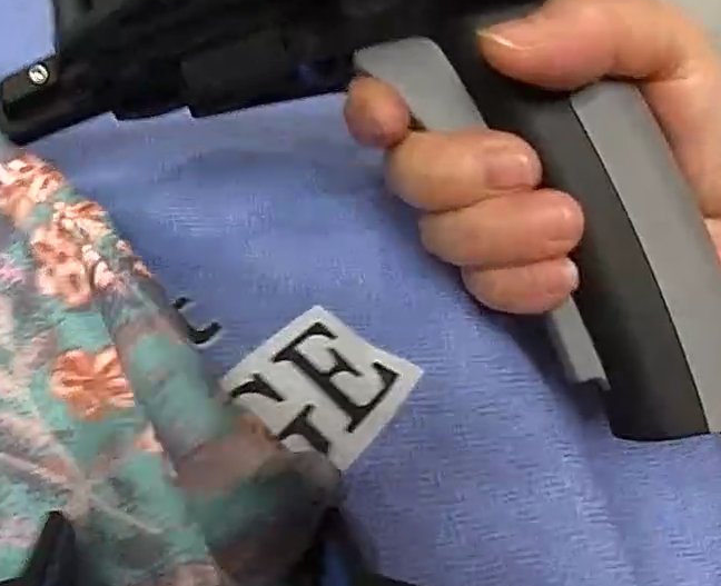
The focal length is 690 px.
Q: More than 70 mm between the camera and the point at 451,559? Return a boolean.
A: true
Q: More than 300 mm between the camera and the point at 475,95? Return a boolean.
A: false
Q: More than 120 mm between the camera and the point at 585,518? Return a boolean.
A: true
Q: More than 200 mm between the camera and the point at 26,439? Return a boolean.
A: false
